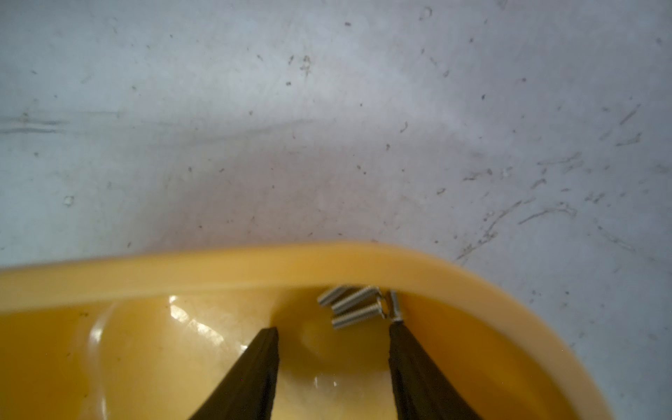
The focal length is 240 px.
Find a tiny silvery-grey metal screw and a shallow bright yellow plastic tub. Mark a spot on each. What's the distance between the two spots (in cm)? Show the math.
Tiny silvery-grey metal screw: pixel (369, 291), depth ≈ 10.0 cm
Shallow bright yellow plastic tub: pixel (124, 336), depth ≈ 9.7 cm
Difference across the image ≈ 10.3 cm
Depth difference = 10.0 - 9.7 = 0.3 cm
Total distance = √(difference across the image² + depth difference²) = √(10.3² + 0.3²) = 10.3 cm
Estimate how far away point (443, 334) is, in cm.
10.2
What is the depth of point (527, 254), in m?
0.11
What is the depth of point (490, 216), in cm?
10.5
